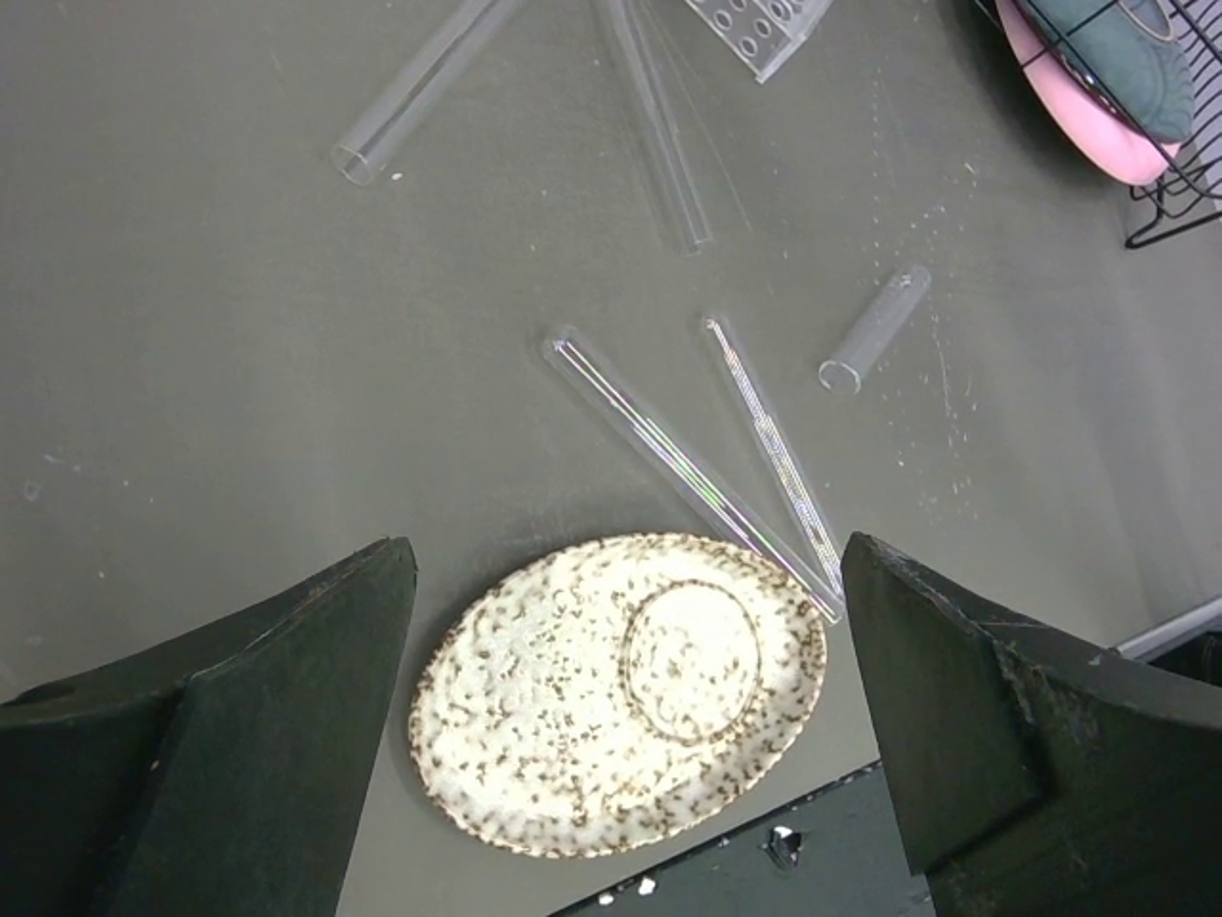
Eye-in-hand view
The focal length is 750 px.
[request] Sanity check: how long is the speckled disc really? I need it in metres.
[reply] It comes to about 0.172 metres.
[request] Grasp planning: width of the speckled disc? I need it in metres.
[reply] I'd say 0.116 metres.
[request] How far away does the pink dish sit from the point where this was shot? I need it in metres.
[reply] Close to 0.484 metres.
